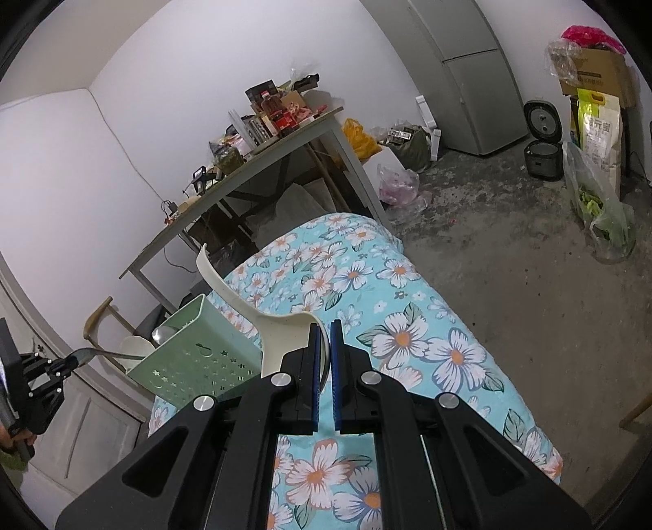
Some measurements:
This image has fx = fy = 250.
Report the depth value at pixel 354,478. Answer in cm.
16.6 centimetres.
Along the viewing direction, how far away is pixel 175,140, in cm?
173.7 centimetres.
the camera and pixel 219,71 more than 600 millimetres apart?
Yes.
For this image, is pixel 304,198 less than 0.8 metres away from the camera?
No.
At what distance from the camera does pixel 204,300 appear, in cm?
28.6 centimetres.
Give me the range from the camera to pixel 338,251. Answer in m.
0.457 metres.
